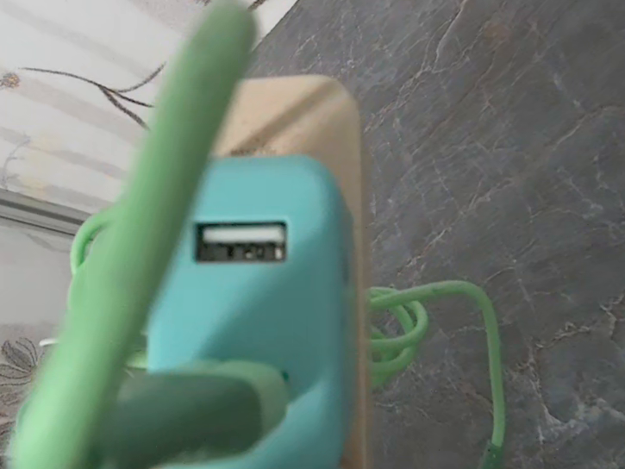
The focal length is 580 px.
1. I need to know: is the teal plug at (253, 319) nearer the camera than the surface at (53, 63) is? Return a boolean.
true
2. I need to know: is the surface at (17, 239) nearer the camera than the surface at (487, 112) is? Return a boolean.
false
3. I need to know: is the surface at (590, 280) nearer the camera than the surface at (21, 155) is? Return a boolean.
true
